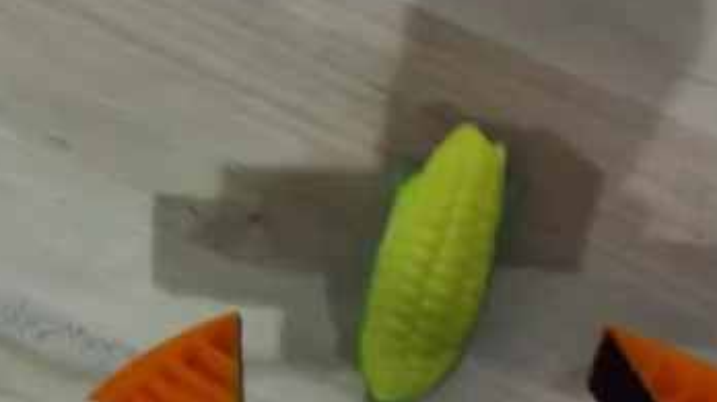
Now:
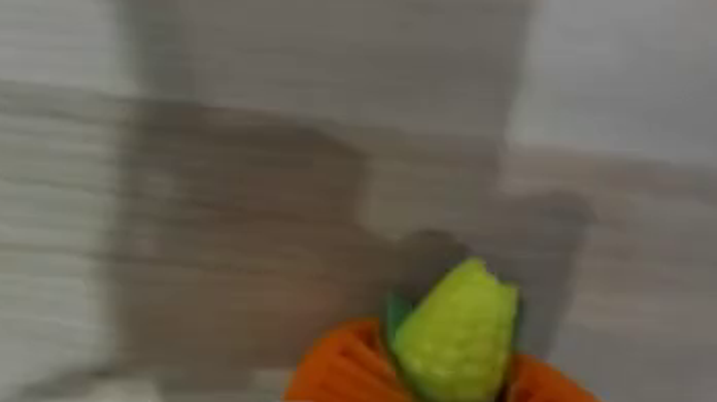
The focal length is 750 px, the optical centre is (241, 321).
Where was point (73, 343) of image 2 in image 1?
[240, 181]
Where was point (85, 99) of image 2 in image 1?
out of view
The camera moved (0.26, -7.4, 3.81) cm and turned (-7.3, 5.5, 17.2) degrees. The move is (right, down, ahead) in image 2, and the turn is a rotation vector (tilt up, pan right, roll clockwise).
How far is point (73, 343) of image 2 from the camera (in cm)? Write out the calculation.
Same point in image 1: (240, 181)
Lens distortion: small
With the camera's turn undone = (240, 181) rotated by (7.3, -5.5, -17.2) degrees = (110, 97)
Disparity in y = 97 - 343 = -246 px
Pixels from centre = 97 - 321 = -224 px
Depth = (focal length · move down - pixels from centre · move ahead) / disparity = (750 · (-7.4) - (-224) · 3.81) / (-246) = (-5550 - (-853.44)) / (-246) = -4696.56 / (-246) = 19.1 cm
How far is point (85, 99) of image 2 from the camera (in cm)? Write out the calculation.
Same point in image 1: out of view, so can't triangulate
Depth by eye ≈ 15.5 cm
